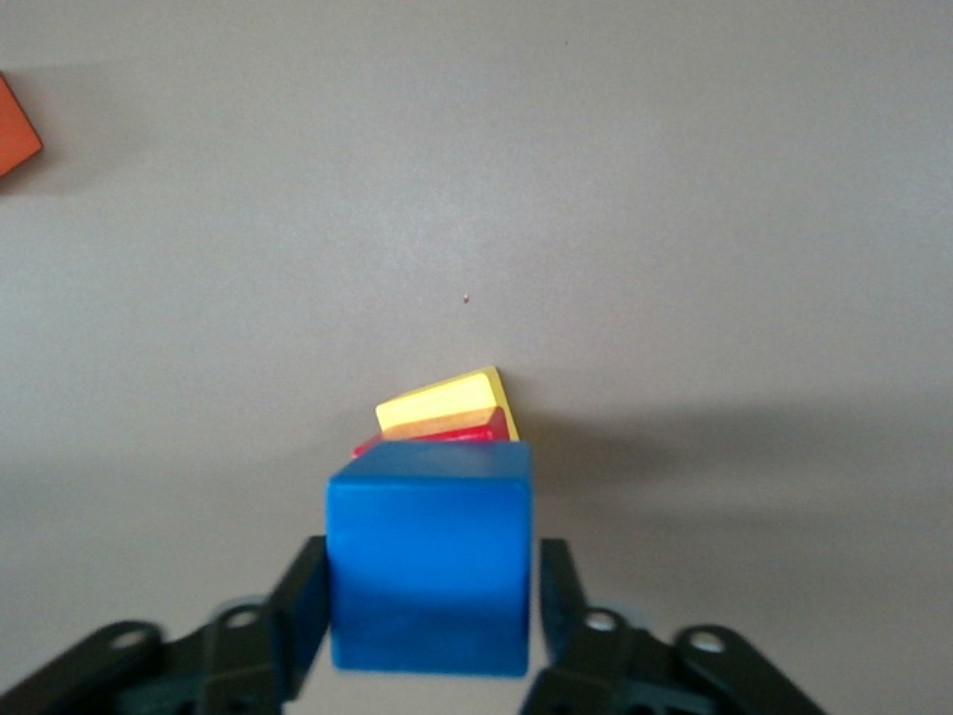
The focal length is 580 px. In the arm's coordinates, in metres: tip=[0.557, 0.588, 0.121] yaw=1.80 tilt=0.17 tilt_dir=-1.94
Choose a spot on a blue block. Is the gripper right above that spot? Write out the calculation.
Blue block: pixel (429, 559)
Where the gripper would land: (442, 569)
Gap right in the picture ~ 0.002 m
Gap up in the picture ~ 0.012 m
Picture right, in the arm's axes = (cos(yaw), sin(yaw)) = (cos(1.80), sin(1.80)) = (-0.227, 0.974)
Picture up, in the arm's axes = (-sin(yaw), cos(yaw)) = (-0.974, -0.227)
Move = gap right * picture right + gap up * picture up = 0.002 * (-0.227, 0.974) + 0.012 * (-0.974, -0.227) = (-0.012, -0.001) m
Target = tip + move = (0.557, 0.588) + (-0.012, -0.001) = (0.545, 0.587) m
Distance to move = sqrt((-0.012)**2 + (-0.001)**2) = 0.012 m
Lined up (within 0.02 m)? 0.012 < 0.02, so yes
